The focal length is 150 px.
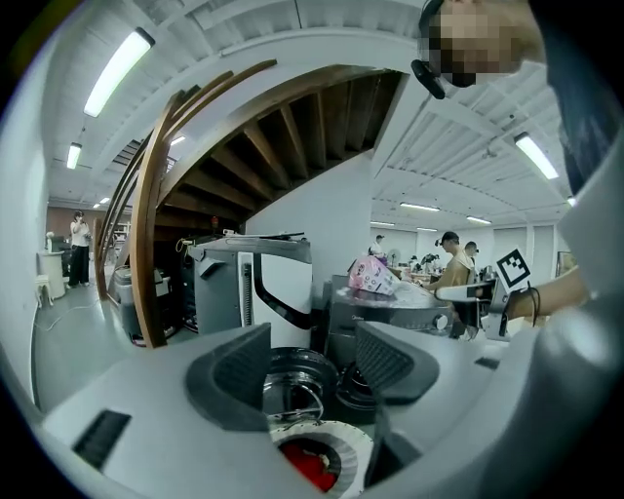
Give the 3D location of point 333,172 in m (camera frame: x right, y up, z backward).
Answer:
(0.293, 1.069, -1.837)

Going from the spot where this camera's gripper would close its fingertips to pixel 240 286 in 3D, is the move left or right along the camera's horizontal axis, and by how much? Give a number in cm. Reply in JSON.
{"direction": "left", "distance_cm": 35.1}

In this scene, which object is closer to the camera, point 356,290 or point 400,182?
point 356,290

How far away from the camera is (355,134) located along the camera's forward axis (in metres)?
1.42

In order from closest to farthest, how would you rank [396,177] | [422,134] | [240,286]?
[240,286] → [422,134] → [396,177]

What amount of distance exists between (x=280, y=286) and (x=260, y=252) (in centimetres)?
18.4

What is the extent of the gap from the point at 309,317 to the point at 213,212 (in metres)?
1.46

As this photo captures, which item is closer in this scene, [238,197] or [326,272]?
[238,197]

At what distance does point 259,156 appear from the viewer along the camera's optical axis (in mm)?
1073

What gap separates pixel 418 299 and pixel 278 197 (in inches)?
74.46

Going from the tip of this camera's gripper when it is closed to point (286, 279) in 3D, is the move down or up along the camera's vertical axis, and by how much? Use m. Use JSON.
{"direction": "down", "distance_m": 0.085}

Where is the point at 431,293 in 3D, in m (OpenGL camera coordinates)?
(0.666, -0.242, -0.672)

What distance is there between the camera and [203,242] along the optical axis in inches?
46.51

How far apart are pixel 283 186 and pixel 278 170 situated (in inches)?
14.50

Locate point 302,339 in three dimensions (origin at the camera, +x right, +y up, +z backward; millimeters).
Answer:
(-53, -493, -739)

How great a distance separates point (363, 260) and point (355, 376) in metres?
0.59

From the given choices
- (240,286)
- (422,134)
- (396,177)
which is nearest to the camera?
(240,286)

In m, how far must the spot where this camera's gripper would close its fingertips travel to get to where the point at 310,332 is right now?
0.83

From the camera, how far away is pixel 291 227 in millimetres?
1958

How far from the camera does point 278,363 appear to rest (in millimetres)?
414

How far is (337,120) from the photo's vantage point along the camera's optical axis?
3.529ft

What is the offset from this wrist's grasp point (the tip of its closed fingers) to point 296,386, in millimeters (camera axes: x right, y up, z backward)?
(-61, -412, -285)

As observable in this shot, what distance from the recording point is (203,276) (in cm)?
64.3

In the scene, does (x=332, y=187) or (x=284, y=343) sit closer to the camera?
(x=284, y=343)

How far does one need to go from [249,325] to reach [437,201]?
471.0 centimetres

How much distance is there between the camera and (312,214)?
1925mm

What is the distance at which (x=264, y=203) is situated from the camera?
75.74 inches
